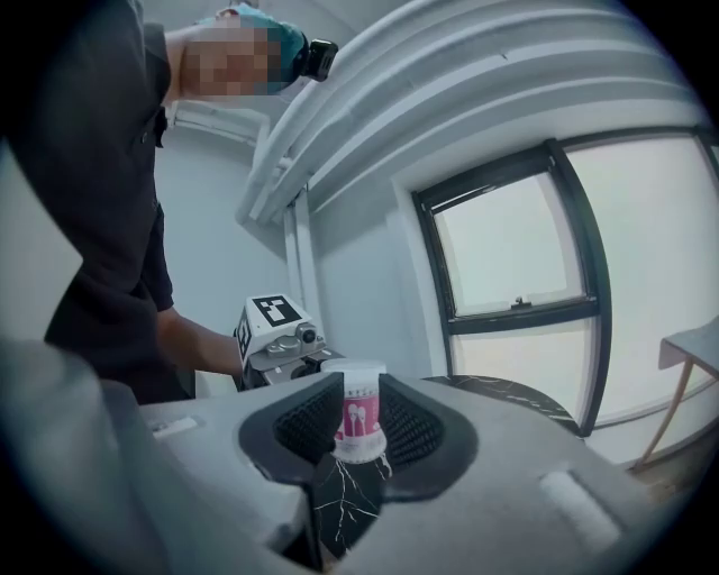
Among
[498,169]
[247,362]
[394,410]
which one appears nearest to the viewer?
[394,410]

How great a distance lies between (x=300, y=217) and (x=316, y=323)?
72.6cm

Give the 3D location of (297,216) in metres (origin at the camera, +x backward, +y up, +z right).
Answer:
(-1.068, 0.498, -0.437)

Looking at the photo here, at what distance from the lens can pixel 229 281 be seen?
3.578 feet

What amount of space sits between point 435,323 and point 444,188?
821 mm

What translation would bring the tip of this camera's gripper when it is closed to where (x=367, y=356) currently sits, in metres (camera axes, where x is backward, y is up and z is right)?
(-0.906, -0.368, 0.050)

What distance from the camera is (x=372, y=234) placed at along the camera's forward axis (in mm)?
944

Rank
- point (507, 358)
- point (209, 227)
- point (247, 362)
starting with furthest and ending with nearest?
point (209, 227)
point (507, 358)
point (247, 362)

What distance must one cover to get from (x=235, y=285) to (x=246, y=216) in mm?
565

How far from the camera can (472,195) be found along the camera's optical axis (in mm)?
800

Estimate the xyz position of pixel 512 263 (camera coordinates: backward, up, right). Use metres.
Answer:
(-0.748, 0.142, 0.838)

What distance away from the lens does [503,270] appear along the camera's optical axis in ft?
2.58

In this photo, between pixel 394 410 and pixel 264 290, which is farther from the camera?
pixel 264 290

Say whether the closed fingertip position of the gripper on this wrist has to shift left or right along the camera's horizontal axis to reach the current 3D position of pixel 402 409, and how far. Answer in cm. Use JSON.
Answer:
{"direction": "right", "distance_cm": 3.0}

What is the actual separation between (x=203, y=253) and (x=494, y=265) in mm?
1926

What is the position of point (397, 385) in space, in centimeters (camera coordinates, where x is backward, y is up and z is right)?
(-9.3, -5.9, 2.2)

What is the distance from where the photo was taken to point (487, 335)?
0.85 meters

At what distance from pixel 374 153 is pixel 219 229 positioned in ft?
4.16

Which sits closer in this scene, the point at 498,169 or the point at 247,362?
the point at 247,362

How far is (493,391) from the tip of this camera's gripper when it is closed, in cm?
72.7

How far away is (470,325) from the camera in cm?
87.8

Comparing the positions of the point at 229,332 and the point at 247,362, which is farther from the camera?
the point at 229,332

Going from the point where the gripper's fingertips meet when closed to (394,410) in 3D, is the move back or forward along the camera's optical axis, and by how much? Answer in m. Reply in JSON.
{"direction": "back", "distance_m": 0.019}

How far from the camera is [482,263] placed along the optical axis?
0.86 metres

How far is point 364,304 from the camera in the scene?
1010mm

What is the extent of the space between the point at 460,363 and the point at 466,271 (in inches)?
23.12

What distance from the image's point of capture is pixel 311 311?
1037 mm
